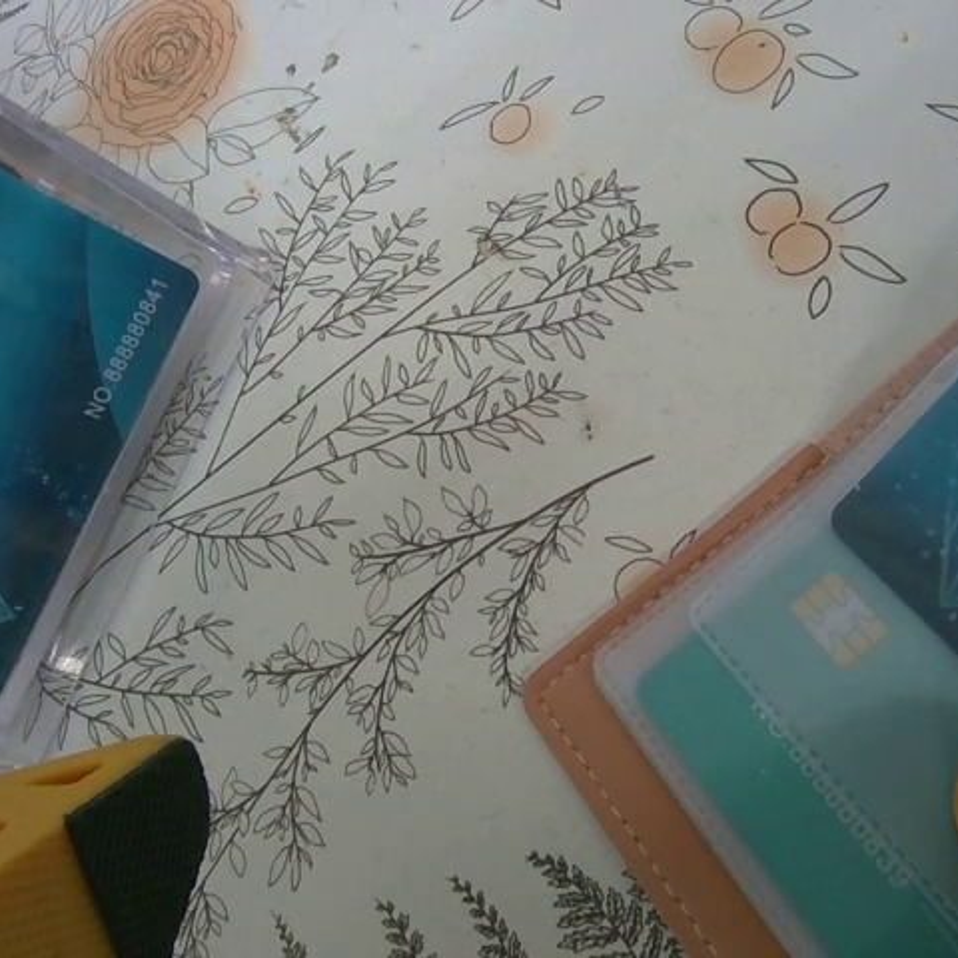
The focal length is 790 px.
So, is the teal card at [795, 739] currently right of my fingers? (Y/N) Y
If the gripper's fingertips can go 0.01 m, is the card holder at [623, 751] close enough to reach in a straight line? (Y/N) N
